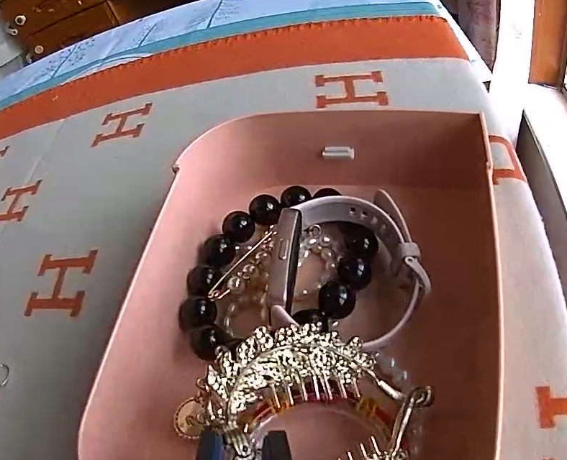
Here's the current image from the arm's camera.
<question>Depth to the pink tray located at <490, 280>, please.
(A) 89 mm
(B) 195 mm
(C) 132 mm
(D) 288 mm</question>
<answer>C</answer>
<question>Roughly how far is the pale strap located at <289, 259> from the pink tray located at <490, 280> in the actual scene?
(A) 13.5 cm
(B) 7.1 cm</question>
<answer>B</answer>
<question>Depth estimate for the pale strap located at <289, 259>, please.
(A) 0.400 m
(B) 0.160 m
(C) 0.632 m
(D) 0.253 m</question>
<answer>B</answer>
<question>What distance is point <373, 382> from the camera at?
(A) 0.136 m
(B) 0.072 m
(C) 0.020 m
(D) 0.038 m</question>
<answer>A</answer>
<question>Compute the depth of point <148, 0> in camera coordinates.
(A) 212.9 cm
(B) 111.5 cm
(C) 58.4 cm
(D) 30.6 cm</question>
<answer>B</answer>
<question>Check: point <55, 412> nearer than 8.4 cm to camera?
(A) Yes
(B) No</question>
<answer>B</answer>
